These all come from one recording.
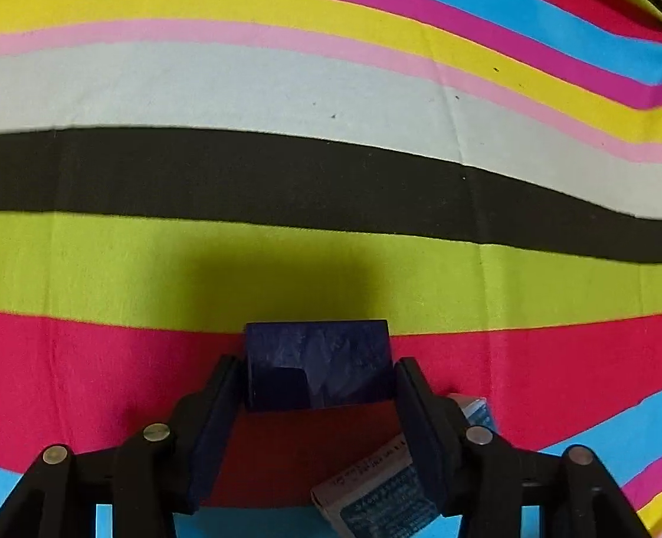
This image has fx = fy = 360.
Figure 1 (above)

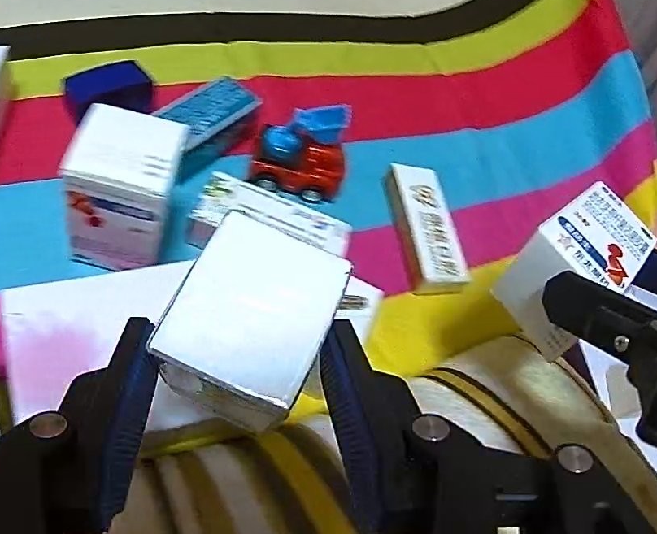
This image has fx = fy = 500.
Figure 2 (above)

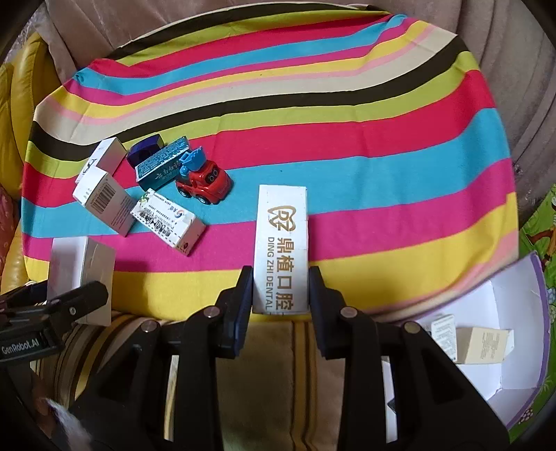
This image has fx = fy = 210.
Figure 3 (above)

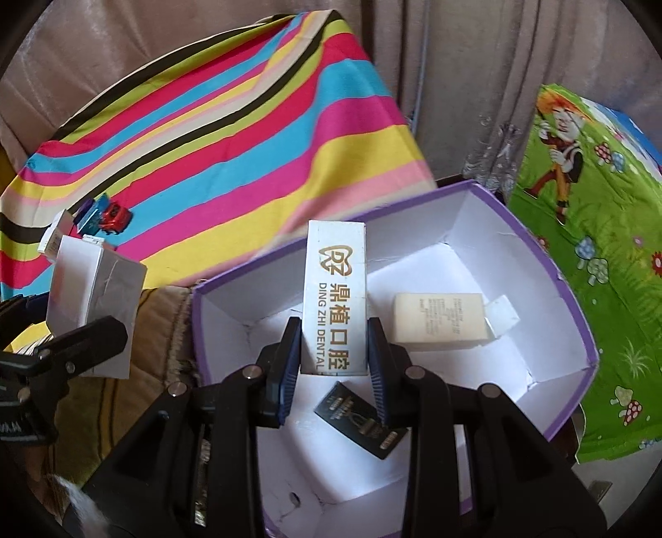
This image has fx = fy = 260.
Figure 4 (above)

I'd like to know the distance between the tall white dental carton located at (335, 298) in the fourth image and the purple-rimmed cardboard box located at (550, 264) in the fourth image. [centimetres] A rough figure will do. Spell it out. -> Twenty-one centimetres
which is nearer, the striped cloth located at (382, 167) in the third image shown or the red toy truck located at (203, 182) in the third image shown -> The red toy truck
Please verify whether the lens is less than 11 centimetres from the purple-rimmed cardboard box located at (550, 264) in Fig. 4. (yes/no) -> No
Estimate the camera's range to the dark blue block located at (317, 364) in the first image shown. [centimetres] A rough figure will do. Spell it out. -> Eleven centimetres
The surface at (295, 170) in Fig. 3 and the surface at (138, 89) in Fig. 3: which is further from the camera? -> The surface at (138, 89) in Fig. 3
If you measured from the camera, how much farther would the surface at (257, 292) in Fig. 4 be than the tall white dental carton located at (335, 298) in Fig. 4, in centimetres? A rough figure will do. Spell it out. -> Twelve centimetres
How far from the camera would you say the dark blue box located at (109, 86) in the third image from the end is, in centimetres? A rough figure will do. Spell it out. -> Twenty-four centimetres
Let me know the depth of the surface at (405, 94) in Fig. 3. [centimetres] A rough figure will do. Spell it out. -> Twenty-four centimetres
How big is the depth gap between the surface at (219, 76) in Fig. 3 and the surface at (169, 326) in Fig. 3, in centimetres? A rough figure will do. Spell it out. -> Twenty-eight centimetres
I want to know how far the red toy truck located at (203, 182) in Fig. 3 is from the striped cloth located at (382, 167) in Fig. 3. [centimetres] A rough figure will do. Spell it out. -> Eighteen centimetres
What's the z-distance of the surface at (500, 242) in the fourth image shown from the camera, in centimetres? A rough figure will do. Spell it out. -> Twenty-three centimetres
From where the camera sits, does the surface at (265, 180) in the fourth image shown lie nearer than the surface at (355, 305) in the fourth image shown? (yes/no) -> No
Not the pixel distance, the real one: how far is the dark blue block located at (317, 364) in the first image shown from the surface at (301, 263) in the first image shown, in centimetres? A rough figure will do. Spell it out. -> Four centimetres
